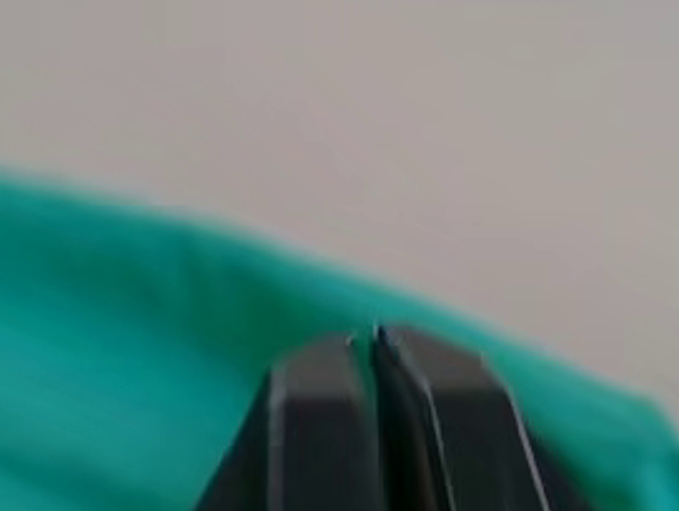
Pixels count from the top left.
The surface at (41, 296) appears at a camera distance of 148mm.
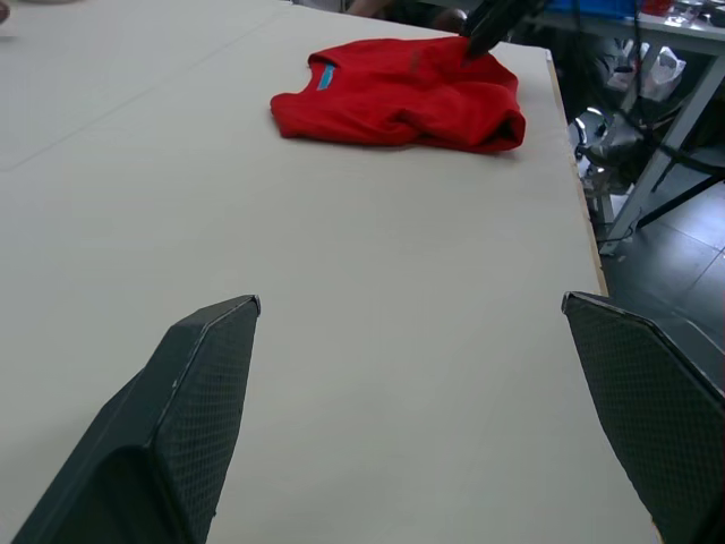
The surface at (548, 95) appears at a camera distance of 526mm.
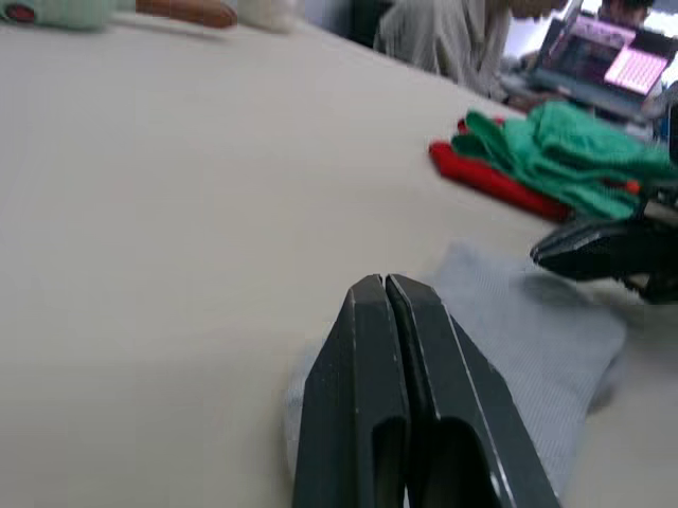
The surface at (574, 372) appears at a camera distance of 161mm.
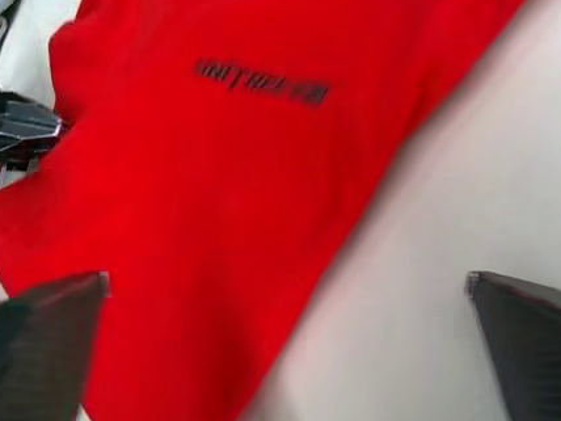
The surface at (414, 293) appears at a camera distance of 114mm.
